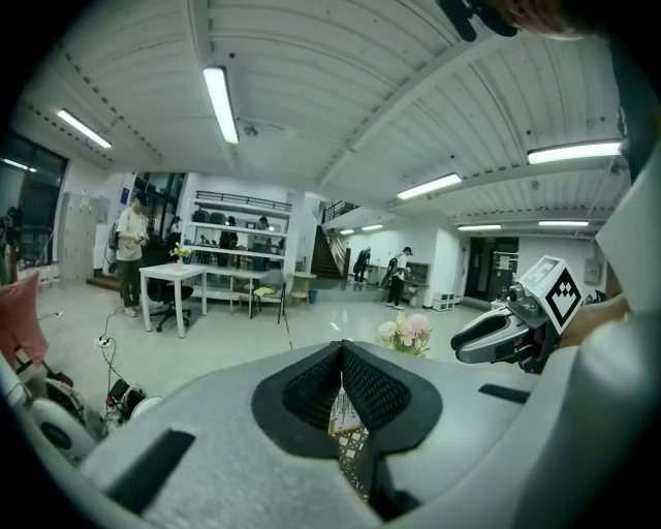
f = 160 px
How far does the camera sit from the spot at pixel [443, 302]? approx. 12.7 feet
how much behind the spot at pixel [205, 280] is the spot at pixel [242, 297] approx. 2.0 feet
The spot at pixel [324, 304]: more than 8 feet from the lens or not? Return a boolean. true
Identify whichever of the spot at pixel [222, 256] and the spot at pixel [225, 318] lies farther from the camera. the spot at pixel [222, 256]
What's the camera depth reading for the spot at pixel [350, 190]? approx. 11.9 feet
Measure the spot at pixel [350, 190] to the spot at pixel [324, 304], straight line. approx. 9.2 feet
